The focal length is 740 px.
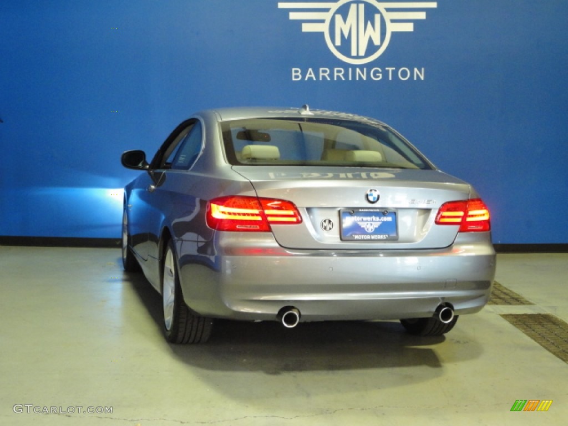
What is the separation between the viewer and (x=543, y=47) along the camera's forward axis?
829 cm

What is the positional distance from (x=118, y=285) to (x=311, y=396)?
309cm

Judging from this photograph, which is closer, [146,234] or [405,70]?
[146,234]

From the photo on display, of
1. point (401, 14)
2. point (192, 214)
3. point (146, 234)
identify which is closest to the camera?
point (192, 214)

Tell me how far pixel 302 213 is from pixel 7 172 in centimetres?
601

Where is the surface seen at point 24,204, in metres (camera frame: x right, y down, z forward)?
(-2.97, -0.09, 8.48)

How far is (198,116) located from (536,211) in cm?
521

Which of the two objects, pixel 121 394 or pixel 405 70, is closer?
pixel 121 394

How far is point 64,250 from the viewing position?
820 centimetres

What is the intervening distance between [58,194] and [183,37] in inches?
89.9

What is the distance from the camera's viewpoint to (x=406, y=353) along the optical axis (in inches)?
162

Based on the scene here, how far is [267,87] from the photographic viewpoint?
836 centimetres

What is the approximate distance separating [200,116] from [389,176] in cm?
140

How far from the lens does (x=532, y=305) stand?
18.2ft

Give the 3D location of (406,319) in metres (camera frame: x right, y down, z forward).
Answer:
(0.77, 0.67, 4.67)

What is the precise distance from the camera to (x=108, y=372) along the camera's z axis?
3.66 meters

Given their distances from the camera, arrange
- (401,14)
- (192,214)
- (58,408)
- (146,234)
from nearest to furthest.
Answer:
(58,408) → (192,214) → (146,234) → (401,14)

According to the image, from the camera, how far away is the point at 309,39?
27.3 feet

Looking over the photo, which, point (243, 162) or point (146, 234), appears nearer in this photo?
point (243, 162)

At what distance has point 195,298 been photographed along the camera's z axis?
364cm

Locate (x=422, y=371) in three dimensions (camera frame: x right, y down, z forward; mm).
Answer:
(706, 807, 3768)

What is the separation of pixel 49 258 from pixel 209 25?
3.10 meters

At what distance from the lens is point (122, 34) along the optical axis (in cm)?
828
